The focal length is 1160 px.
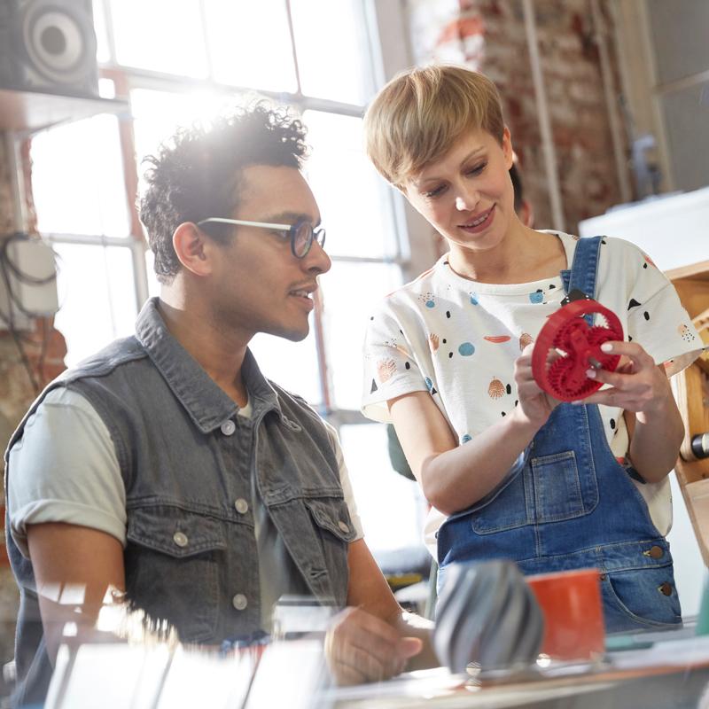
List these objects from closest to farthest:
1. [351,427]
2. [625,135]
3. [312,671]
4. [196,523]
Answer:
[312,671] < [196,523] < [351,427] < [625,135]

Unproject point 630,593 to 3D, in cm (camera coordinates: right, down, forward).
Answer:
(33, 28, 137)

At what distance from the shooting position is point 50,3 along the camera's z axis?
8.44ft

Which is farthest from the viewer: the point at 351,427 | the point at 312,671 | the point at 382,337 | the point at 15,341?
the point at 351,427

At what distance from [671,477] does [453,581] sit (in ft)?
5.55

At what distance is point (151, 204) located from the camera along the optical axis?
1.66 metres

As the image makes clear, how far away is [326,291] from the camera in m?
3.56

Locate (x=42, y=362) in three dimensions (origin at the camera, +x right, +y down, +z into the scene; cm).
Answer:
(-72, 2, 267)

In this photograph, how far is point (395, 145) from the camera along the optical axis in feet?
4.96

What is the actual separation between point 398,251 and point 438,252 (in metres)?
0.14

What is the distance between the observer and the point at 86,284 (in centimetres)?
287

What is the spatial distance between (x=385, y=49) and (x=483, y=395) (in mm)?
2640

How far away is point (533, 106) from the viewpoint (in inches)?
156

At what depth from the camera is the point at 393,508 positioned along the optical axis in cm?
352

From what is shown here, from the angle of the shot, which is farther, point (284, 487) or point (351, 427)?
point (351, 427)

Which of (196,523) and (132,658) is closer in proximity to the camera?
(132,658)

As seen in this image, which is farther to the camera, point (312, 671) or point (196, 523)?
point (196, 523)

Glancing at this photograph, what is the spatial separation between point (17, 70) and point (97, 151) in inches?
18.6

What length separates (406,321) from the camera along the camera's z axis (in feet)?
5.22

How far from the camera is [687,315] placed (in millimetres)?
1511

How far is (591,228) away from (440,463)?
187 cm

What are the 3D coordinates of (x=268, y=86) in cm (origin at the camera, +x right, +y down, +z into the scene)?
(-27, -82, 356)

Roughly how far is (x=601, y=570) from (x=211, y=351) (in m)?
0.58
